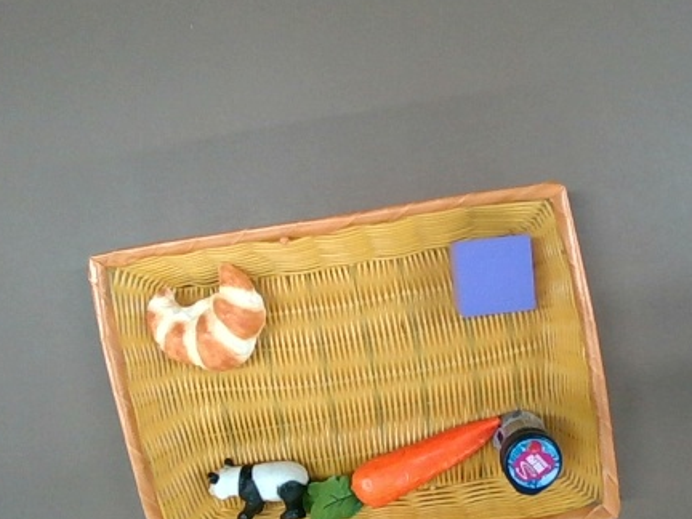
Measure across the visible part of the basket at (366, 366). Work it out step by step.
Physical size ≈ 39.6 cm
Edges: (122, 423), (599, 347)
Apparent size = √((599 - 122)² + (423 - 347)²) = 483 px
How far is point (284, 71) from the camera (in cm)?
54.6
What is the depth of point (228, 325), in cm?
51.7
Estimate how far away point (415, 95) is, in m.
0.547
